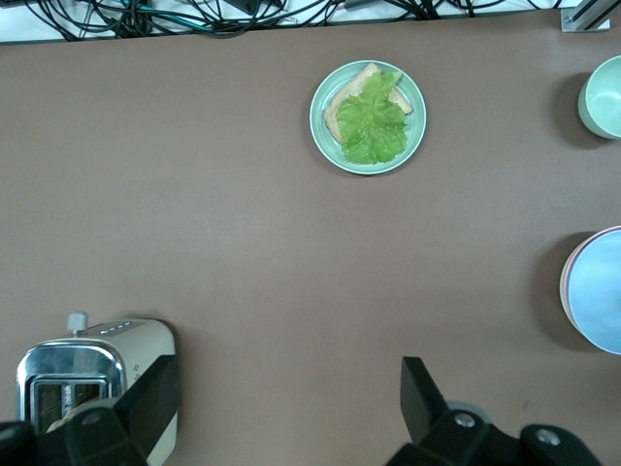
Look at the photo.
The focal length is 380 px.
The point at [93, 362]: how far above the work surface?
approx. 17.3 cm
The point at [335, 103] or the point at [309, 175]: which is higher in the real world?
the point at [335, 103]
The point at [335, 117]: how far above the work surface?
approx. 3.4 cm
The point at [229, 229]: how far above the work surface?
approx. 0.0 cm
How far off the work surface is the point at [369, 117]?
approx. 3.2 cm
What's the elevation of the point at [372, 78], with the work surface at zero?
approx. 3.4 cm
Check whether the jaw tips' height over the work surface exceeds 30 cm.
yes
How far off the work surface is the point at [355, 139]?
approx. 2.5 cm
